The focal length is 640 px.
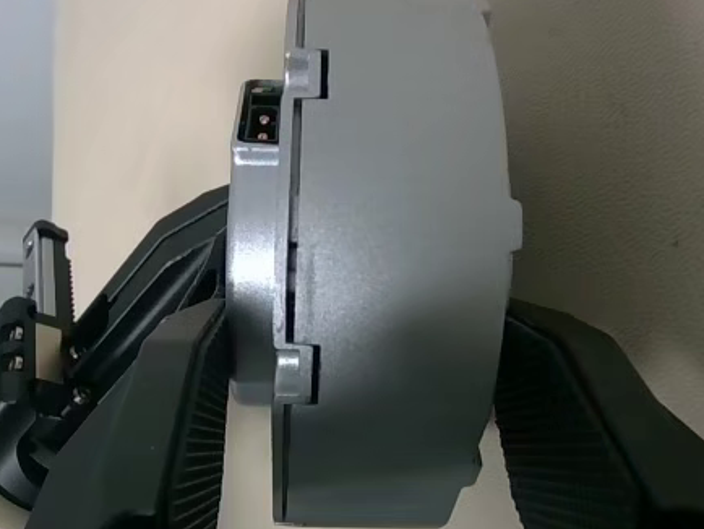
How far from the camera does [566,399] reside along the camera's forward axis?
7.6 cm

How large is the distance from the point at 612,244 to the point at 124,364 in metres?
0.112

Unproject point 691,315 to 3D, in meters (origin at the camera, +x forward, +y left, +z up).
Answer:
(0.101, -0.050, -0.007)

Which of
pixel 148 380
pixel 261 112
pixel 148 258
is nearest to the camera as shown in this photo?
pixel 148 380

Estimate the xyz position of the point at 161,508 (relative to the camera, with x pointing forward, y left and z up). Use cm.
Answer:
(5.8, 1.7, -2.2)

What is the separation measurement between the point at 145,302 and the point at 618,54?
10.5cm

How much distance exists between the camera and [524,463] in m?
0.088

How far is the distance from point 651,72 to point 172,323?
8.4cm

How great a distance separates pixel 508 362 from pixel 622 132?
0.149ft

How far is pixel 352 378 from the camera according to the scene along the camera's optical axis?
8.2 cm

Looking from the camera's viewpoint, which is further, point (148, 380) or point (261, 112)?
point (261, 112)

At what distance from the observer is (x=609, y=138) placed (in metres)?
0.112

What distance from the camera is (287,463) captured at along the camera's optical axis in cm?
9.0

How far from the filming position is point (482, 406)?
8.3 centimetres

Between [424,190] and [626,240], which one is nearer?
[424,190]

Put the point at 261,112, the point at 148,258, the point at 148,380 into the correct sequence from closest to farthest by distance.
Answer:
the point at 148,380 → the point at 261,112 → the point at 148,258

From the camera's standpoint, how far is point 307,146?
3.20 inches

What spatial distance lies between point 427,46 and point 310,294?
3.8 centimetres

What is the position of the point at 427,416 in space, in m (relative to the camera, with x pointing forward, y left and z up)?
(0.084, -0.009, -0.019)

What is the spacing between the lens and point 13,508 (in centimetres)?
15.8

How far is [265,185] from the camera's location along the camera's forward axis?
0.091m
